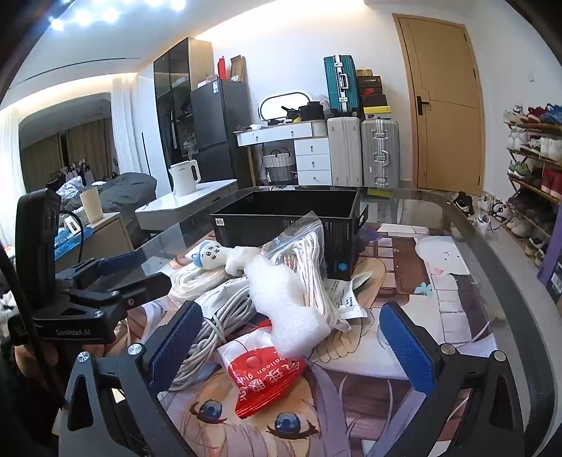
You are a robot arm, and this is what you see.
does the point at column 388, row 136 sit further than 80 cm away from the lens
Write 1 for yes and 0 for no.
1
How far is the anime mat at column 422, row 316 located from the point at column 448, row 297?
4.8 cm
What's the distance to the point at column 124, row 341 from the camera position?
16.7 cm
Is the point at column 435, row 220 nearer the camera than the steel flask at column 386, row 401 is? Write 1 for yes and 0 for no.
can't see any steel flask
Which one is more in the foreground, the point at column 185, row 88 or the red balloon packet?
the red balloon packet
